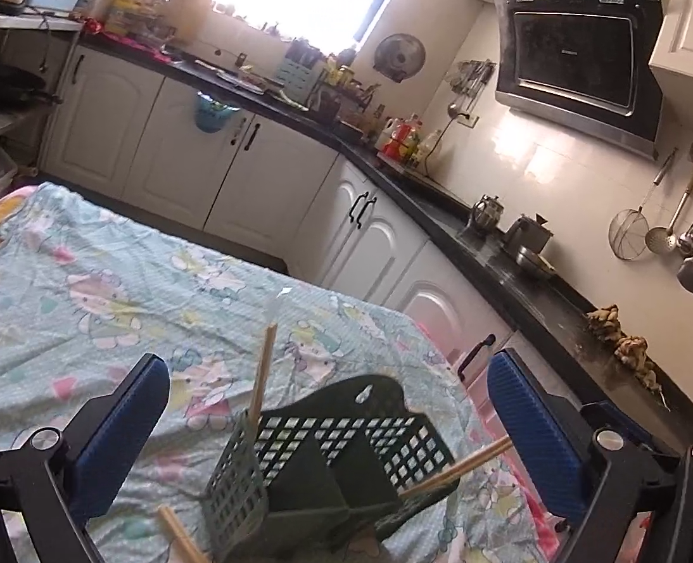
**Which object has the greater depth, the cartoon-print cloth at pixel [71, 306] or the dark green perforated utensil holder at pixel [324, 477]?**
the cartoon-print cloth

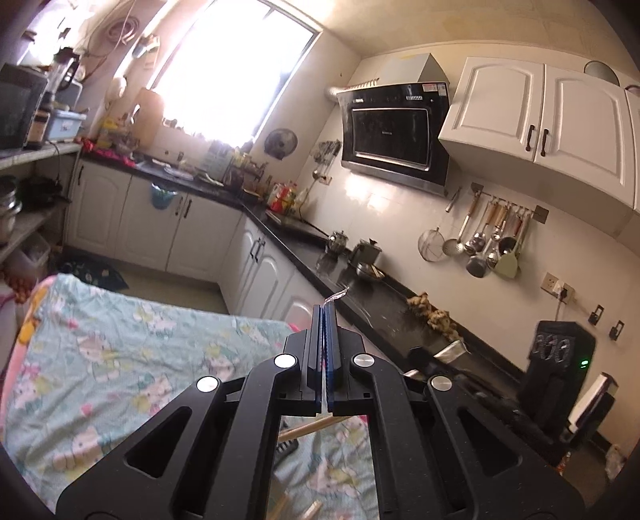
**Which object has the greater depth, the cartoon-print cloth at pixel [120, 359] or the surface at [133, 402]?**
the cartoon-print cloth at pixel [120, 359]

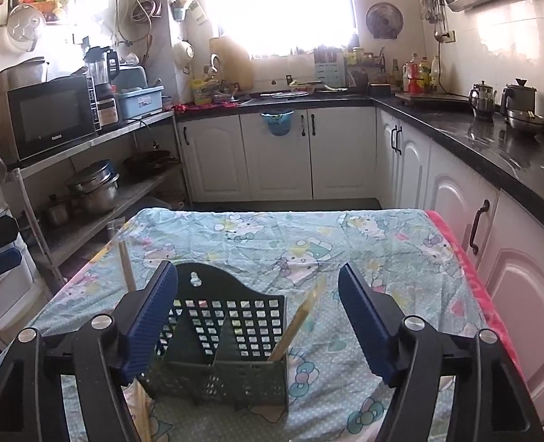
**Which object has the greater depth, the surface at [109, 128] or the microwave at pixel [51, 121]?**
the surface at [109, 128]

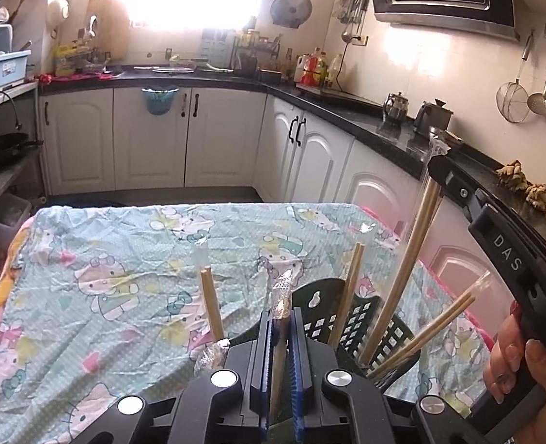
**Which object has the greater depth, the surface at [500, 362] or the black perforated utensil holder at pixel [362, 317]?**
the black perforated utensil holder at pixel [362, 317]

